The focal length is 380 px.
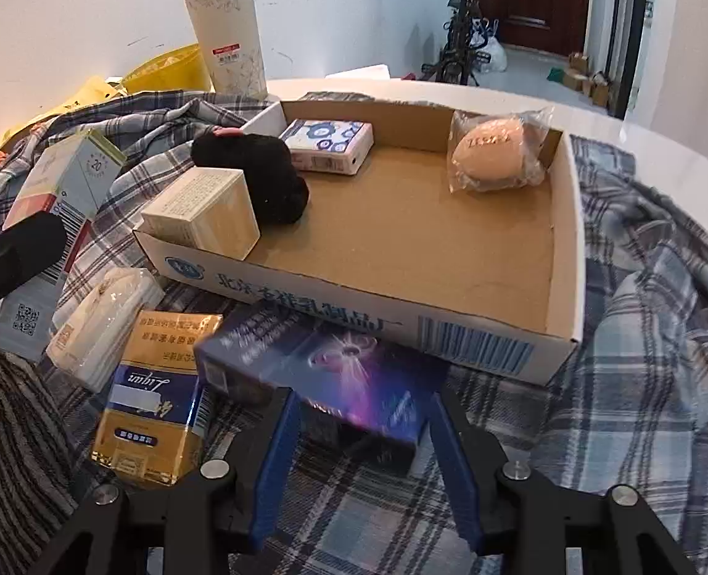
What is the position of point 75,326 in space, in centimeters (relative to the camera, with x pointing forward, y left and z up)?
(18.1, 16.7, -2.1)

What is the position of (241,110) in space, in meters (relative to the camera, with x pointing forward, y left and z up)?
(0.358, 0.119, 0.188)

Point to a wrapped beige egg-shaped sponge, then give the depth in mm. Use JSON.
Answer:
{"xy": [488, 156], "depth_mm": 223}

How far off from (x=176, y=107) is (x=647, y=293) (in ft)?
1.531

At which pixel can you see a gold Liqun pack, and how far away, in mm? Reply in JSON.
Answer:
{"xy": [154, 400], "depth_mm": 149}

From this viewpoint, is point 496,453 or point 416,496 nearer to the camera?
point 496,453

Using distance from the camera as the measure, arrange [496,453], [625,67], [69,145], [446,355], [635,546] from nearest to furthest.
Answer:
[635,546]
[496,453]
[69,145]
[446,355]
[625,67]

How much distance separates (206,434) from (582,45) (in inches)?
166.31

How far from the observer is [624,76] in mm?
1617

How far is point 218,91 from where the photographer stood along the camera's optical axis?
0.414 metres

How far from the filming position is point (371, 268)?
8.44 inches

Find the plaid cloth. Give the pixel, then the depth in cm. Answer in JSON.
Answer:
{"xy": [670, 320], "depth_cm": 14.6}

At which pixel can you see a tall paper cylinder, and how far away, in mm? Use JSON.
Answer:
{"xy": [232, 39], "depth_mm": 360}

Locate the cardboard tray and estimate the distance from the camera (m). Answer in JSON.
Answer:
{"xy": [568, 258], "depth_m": 0.167}

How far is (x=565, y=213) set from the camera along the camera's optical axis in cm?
19.1

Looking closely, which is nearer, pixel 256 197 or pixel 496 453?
pixel 496 453

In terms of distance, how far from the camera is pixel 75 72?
1.688ft

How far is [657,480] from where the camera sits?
0.357 ft

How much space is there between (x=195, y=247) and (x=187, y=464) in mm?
109

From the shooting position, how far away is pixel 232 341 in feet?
0.512

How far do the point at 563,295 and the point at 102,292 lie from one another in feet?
0.825

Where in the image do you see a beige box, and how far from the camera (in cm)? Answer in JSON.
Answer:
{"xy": [204, 213], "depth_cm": 18.3}

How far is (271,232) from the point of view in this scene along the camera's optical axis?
0.246 m
